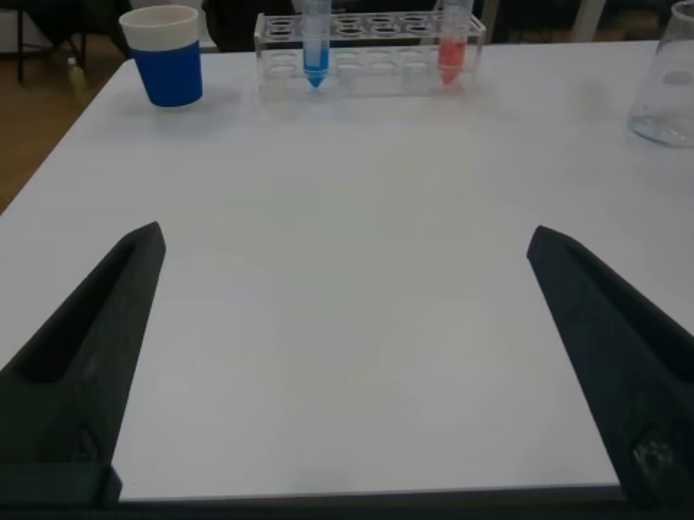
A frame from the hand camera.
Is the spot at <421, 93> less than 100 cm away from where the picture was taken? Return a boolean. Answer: True
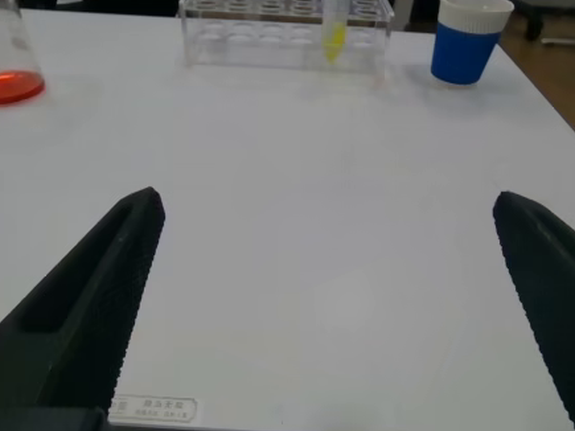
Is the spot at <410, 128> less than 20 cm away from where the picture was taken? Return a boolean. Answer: False
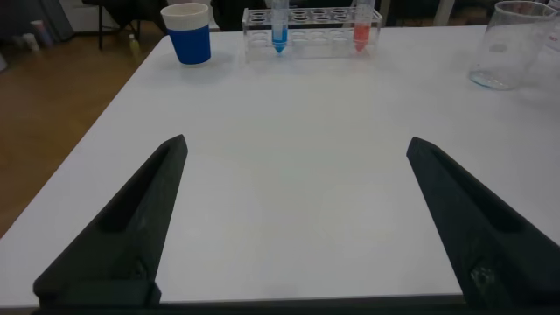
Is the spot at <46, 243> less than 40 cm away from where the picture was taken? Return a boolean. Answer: True
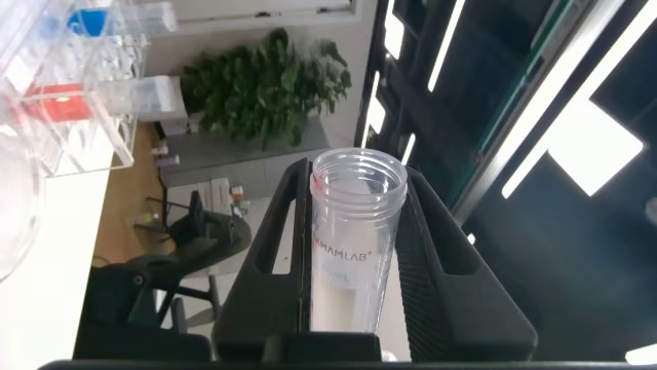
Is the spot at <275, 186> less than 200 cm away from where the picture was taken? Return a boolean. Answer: False
